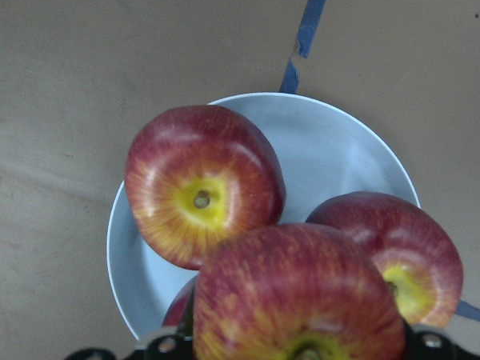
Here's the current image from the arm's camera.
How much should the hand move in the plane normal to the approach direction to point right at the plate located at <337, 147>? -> It's 34mm to the right and 64mm up.
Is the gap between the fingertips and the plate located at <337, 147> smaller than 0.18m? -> yep
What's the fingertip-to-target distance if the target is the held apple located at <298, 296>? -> My estimate: 58mm.
